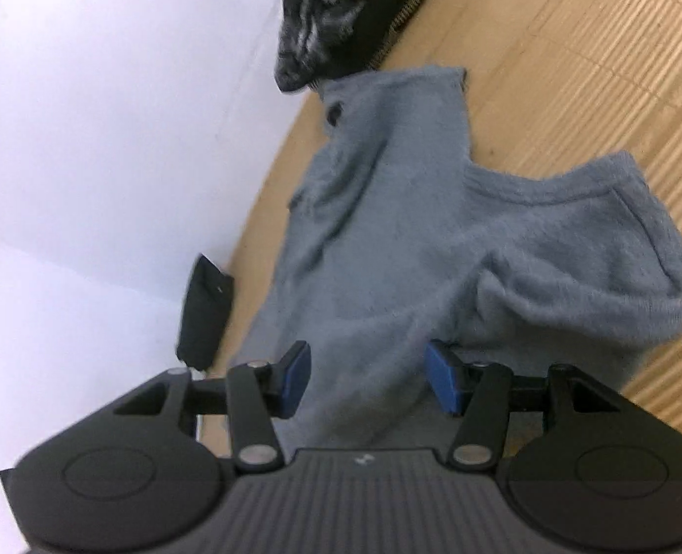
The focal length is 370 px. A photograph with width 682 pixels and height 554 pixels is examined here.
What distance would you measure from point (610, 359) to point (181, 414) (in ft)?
0.47

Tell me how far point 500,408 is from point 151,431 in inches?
2.99

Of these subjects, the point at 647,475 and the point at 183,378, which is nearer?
the point at 647,475

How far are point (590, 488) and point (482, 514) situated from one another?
2.0cm

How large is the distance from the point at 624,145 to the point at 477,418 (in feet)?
0.52

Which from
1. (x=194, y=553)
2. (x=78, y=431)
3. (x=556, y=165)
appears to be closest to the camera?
(x=194, y=553)

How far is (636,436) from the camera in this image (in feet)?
0.17

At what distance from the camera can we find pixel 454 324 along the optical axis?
0.581 feet

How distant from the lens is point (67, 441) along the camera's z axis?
0.06m

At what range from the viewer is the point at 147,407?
81mm

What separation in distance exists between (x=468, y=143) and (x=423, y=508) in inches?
9.52

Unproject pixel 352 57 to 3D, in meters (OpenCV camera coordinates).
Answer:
(0.009, -0.277, 0.402)

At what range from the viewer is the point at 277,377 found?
10.5cm

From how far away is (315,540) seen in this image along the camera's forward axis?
0.04 m

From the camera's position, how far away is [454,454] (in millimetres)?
59

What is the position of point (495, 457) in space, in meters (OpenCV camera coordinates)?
(0.028, 0.033, 0.056)

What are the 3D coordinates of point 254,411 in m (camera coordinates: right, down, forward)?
(-0.020, 0.030, 0.077)

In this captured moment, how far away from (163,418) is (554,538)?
7.7cm

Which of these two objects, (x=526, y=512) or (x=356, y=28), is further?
(x=356, y=28)

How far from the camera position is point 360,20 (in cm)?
36.9

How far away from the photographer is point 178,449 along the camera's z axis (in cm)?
5.9

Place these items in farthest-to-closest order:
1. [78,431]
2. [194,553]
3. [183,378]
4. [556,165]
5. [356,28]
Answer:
[356,28], [556,165], [183,378], [78,431], [194,553]
